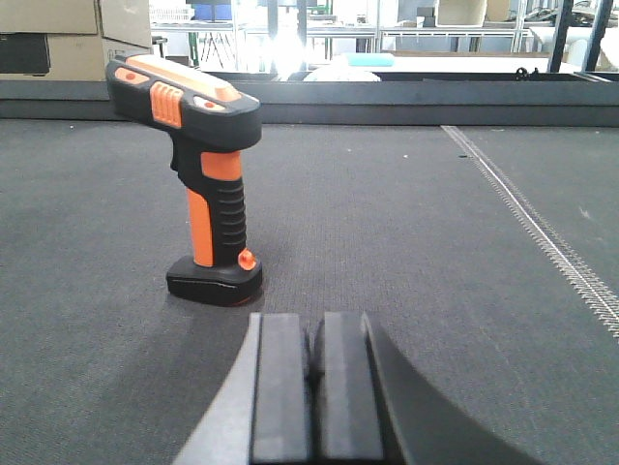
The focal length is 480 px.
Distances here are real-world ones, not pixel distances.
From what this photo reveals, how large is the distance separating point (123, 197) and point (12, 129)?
0.462 meters

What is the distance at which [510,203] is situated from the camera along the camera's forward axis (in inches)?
22.92

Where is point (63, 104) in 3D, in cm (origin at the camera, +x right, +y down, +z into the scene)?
(-49.3, -22.1, 95.6)

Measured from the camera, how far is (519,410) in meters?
0.287

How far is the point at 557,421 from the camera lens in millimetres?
279

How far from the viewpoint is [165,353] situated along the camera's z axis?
1.094ft

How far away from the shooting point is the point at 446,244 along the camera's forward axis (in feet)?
1.591

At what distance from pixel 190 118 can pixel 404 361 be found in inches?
10.33

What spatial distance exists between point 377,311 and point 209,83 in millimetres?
214

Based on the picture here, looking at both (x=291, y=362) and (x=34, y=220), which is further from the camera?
(x=34, y=220)

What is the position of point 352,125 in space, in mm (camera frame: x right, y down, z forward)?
(82, -178, 943)

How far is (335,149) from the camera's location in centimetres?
79.3

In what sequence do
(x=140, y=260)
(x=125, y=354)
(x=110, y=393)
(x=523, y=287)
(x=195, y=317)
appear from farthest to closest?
(x=140, y=260)
(x=523, y=287)
(x=195, y=317)
(x=125, y=354)
(x=110, y=393)

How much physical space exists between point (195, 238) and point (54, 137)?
24.23 inches

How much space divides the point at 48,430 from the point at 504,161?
67.3cm

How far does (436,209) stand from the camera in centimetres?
56.6

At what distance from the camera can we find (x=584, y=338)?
1.141 ft

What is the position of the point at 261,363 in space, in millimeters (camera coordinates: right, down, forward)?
(-9, 28, 91)

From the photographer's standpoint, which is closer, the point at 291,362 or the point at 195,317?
the point at 291,362

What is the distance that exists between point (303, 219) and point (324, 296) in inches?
6.25

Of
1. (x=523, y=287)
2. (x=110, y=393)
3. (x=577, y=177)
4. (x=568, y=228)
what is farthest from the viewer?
(x=577, y=177)

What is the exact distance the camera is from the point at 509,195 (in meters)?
0.608

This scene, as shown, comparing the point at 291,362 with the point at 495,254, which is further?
the point at 495,254
